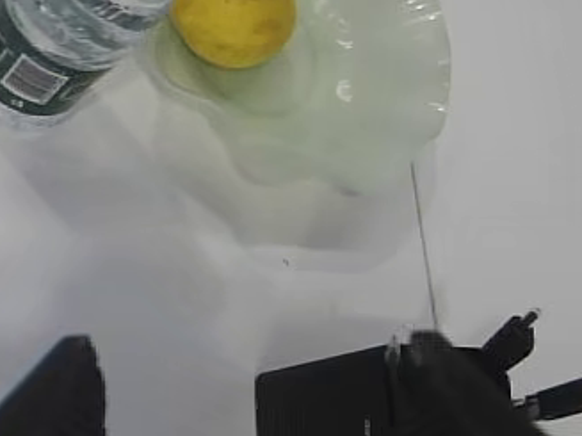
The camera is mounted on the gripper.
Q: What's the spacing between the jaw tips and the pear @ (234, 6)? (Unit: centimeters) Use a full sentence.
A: The pear @ (234, 6) lies roughly 34.8 centimeters from the fingertips.
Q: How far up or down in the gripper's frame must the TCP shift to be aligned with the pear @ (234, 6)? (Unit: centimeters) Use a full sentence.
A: The up/down move of the end effector in its own frame that lines it up with the pear @ (234, 6) is 3.3 centimeters down.
